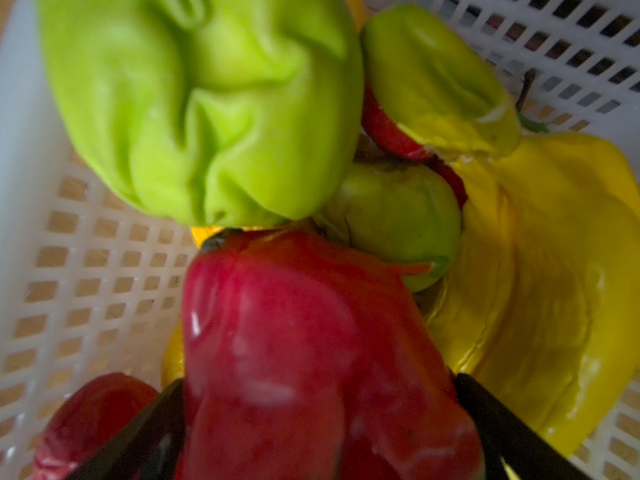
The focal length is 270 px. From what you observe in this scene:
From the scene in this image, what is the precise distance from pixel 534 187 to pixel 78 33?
13.9 centimetres

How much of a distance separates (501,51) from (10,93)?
0.188 meters

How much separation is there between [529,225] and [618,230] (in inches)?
0.98

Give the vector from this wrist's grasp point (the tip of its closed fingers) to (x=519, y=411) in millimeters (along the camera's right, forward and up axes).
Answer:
(76, 6, -10)

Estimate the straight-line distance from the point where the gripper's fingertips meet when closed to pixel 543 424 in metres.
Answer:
0.083

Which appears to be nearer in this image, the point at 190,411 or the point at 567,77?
the point at 190,411

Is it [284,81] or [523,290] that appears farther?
[523,290]

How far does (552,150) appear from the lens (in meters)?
0.099

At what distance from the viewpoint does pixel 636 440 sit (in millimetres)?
115

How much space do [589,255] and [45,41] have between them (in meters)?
0.164

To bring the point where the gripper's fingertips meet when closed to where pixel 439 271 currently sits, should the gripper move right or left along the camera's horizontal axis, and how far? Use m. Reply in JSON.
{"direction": "right", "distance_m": 0.050}

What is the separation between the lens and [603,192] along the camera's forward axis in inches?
3.79

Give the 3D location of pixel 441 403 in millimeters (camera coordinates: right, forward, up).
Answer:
(32, 71, -40)

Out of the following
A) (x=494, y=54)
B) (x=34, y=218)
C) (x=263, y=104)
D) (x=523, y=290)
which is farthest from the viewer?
(x=494, y=54)

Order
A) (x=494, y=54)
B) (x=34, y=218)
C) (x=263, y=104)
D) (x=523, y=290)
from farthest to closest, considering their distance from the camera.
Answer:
(x=494, y=54), (x=523, y=290), (x=34, y=218), (x=263, y=104)

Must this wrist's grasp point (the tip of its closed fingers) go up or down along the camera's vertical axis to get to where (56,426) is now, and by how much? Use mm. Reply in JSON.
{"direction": "down", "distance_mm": 18}

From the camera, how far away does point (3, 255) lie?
0.250 feet

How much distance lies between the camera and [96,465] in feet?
0.196

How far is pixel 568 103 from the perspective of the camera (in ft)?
0.499

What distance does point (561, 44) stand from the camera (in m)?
0.127

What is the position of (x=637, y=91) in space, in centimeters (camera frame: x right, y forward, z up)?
(16.5, 13.9, 7.3)

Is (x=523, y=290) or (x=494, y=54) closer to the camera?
(x=523, y=290)

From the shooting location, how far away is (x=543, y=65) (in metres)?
0.136

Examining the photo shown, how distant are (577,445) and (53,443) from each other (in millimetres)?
192

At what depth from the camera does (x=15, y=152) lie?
0.069 metres

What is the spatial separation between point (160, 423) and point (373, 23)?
128 millimetres

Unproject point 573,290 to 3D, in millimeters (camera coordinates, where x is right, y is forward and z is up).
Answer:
(92, 98, -17)
